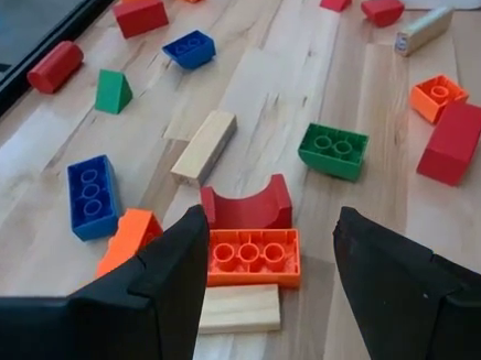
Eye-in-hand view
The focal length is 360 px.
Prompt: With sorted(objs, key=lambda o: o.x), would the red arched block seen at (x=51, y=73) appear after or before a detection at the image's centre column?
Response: before

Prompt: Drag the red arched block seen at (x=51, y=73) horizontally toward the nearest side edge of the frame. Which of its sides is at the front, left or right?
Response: left

